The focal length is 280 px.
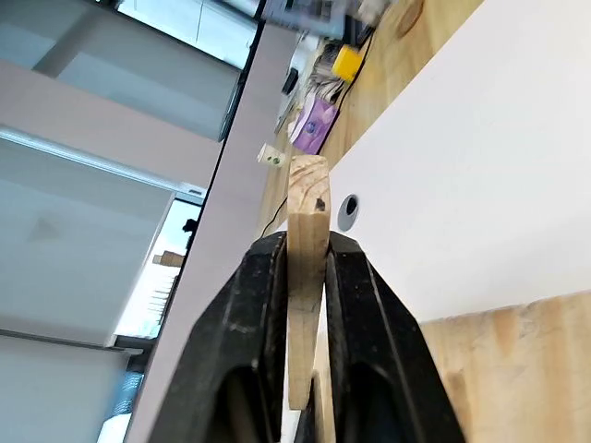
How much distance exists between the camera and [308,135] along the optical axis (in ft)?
2.12

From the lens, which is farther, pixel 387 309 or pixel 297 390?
pixel 297 390

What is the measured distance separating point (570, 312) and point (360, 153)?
327 millimetres

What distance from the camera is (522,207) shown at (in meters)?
0.19

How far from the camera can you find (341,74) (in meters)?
0.59

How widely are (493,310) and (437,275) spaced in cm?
6.6

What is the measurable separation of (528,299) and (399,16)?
51.3 cm

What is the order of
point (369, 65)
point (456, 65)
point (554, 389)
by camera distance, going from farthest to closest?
1. point (369, 65)
2. point (456, 65)
3. point (554, 389)

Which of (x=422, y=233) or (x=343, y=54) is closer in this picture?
(x=422, y=233)

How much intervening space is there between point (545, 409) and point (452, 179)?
177 mm

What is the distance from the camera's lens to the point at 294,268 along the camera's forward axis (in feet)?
0.30

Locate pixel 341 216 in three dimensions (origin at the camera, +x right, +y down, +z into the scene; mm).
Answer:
(59, -23, 408)

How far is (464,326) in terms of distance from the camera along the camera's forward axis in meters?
0.17

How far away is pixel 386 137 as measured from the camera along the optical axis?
1.196ft

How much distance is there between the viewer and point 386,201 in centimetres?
32.3

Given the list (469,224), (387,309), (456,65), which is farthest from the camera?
(456,65)

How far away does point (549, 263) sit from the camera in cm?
15.9

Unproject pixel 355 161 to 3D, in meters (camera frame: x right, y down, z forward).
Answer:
(0.082, -0.107, 0.420)

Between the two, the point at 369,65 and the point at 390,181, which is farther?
the point at 369,65

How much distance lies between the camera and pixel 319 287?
9.5cm

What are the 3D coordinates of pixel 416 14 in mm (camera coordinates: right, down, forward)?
(175, -333, 427)

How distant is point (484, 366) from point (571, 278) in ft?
0.21
